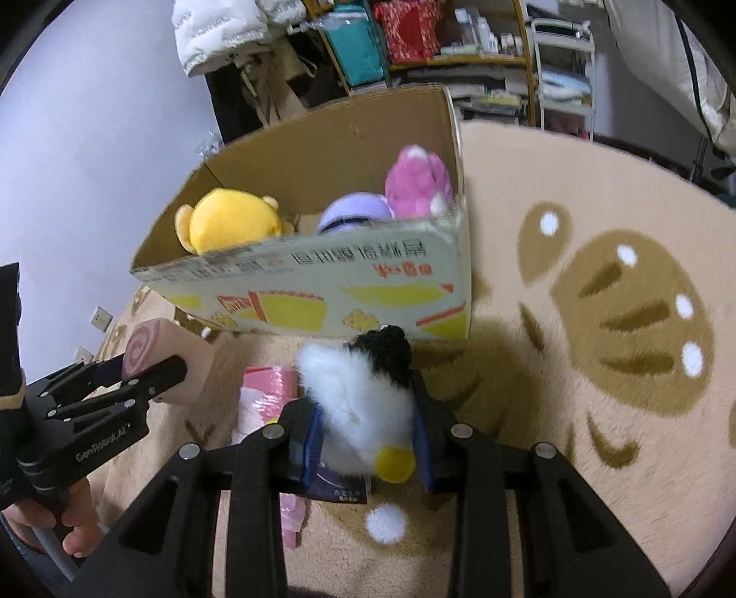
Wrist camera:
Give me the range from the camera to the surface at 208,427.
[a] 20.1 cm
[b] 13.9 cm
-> [a]
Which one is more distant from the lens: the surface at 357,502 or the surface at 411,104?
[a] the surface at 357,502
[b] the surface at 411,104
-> [b]
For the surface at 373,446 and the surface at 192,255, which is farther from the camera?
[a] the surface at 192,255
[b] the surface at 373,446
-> [a]
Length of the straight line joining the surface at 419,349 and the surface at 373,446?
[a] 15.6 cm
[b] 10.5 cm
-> [b]
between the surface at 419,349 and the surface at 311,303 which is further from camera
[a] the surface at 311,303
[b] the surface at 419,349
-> [b]
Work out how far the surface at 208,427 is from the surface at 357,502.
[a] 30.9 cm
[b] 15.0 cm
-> [b]
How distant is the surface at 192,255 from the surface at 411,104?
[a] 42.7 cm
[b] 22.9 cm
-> [b]
